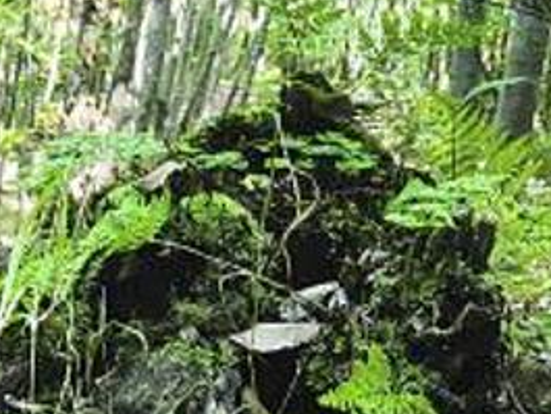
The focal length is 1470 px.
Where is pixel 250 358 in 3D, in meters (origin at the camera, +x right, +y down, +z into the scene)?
(-0.05, 0.32, 3.11)

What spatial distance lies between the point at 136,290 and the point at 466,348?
757mm

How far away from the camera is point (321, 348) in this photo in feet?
10.4

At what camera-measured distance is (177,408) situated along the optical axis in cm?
300

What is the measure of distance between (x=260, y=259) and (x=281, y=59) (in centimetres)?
173

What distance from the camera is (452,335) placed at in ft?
10.8

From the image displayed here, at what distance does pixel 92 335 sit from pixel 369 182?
2.77 feet

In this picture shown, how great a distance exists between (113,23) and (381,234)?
7.07 metres

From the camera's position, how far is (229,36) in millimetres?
19627

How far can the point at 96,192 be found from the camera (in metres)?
3.56

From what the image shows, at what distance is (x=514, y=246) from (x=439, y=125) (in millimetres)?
353

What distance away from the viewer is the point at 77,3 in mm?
9942

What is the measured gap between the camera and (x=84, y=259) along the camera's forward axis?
9.85 ft

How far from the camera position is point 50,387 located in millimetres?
3196

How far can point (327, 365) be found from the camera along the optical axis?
313 cm

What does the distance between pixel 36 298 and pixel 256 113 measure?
91 cm

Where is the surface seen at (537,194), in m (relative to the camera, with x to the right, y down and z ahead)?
(0.87, -0.04, 4.95)

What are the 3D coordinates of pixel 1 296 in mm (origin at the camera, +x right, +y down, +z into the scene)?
(-604, 196, 3218)
